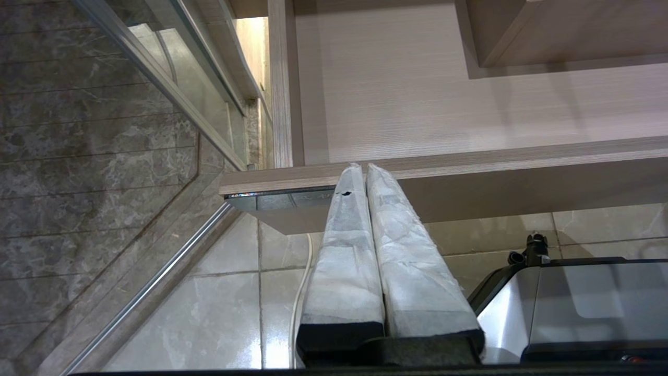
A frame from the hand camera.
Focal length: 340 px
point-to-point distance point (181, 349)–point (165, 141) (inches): 14.4
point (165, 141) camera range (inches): 24.8
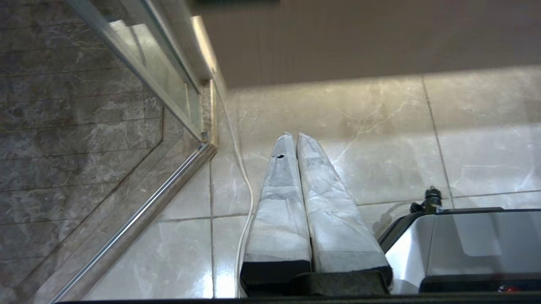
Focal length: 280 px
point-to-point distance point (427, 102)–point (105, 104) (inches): 30.2
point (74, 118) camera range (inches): 24.8
